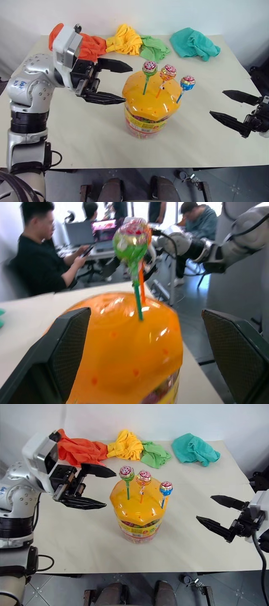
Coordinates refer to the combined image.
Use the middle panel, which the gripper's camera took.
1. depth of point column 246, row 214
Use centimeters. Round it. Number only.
33
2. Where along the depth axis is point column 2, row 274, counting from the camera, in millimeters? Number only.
880
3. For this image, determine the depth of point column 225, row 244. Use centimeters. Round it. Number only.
39
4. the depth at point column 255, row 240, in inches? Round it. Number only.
13
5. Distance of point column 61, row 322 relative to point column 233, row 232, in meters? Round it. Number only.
0.41
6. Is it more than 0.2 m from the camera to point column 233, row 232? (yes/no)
yes
